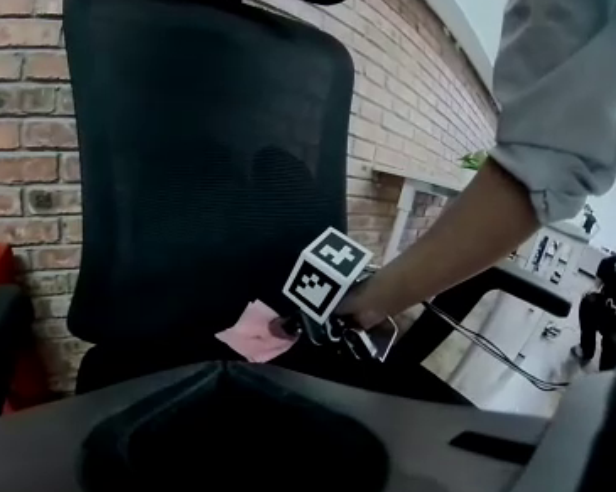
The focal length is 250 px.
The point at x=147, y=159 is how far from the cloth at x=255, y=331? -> 310 mm
